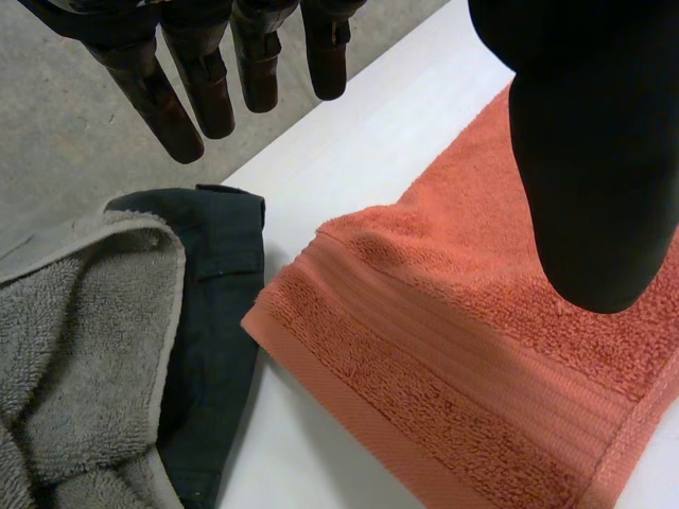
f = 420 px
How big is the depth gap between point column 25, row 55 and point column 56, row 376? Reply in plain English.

237 mm farther.

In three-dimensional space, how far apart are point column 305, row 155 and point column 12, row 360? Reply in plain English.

Straight line: 366 mm.

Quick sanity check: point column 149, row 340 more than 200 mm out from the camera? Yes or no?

yes

